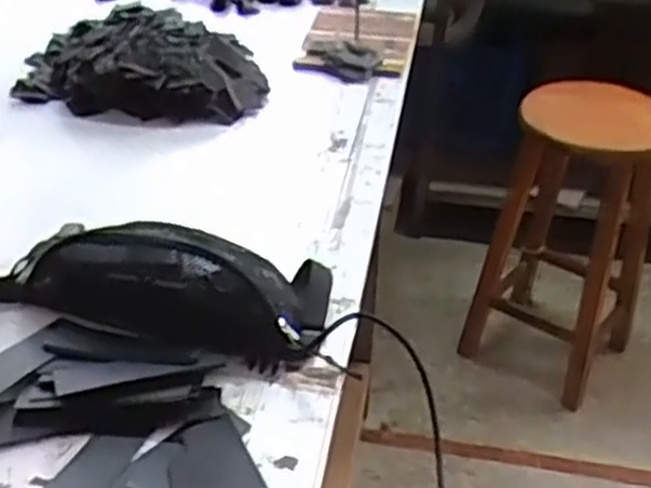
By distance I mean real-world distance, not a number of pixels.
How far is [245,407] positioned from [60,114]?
60.6 centimetres

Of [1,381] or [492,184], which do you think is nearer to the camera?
[1,381]

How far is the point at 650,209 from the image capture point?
6.737 ft

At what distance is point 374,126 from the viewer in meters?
1.200

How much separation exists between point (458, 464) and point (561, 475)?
0.209 meters

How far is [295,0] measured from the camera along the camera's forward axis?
1572 mm

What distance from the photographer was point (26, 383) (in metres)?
0.728

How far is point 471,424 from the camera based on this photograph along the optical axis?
5.866ft

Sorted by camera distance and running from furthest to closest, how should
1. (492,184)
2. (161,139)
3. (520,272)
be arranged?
(492,184)
(520,272)
(161,139)

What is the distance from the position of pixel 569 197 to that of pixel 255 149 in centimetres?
128.1

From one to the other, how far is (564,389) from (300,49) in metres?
0.926

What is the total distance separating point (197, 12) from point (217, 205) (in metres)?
0.523

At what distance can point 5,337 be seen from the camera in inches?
31.76

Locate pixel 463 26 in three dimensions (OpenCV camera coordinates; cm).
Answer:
(38.3, -60.5, 233.2)

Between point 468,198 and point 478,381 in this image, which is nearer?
point 478,381

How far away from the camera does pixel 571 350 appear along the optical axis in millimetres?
1795

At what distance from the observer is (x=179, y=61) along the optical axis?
3.914 feet

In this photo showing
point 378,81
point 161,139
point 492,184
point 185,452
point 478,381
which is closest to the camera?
point 185,452

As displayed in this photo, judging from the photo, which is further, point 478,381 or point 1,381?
point 478,381

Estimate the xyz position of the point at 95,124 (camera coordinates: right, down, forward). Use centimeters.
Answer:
(-32.6, -16.9, 116.3)

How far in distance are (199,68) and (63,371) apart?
0.576 metres

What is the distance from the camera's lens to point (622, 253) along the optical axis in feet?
6.557

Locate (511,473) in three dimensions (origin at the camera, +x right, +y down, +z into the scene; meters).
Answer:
(0.373, 0.461, 1.693)
